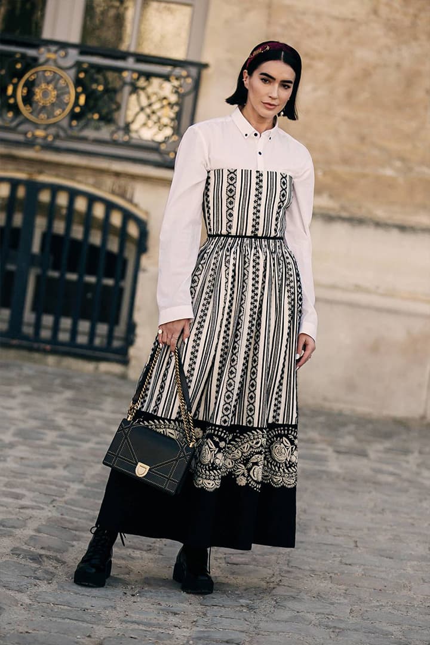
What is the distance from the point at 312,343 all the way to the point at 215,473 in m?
0.71

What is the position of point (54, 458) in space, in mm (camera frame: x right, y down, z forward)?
(-895, 759, 9421)

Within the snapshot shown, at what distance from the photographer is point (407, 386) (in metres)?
15.0

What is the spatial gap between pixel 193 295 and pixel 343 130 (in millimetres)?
9558

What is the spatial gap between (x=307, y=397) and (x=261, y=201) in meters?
9.26

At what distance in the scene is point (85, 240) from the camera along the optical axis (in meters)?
15.8

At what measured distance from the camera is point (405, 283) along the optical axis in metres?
15.2

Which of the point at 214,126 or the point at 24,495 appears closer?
the point at 214,126

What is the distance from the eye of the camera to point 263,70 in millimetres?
5957

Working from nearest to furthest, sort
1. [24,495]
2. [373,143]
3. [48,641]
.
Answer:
1. [48,641]
2. [24,495]
3. [373,143]

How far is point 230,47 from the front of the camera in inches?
611

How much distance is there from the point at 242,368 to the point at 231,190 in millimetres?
625

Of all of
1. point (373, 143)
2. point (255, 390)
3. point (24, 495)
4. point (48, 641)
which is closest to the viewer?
point (48, 641)

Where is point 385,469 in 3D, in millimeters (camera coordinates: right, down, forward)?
(1119, 966, 11117)

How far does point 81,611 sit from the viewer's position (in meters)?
5.34

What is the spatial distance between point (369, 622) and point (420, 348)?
936 centimetres

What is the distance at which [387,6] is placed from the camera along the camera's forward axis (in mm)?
15246

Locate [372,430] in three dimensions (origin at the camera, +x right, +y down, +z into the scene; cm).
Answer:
(129, 88, 1388)

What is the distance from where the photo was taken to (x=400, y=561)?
7359 mm

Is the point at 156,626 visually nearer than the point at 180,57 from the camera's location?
Yes

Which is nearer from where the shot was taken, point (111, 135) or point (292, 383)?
point (292, 383)

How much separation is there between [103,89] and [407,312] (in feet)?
11.8

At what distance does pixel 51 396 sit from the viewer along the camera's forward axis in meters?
13.0
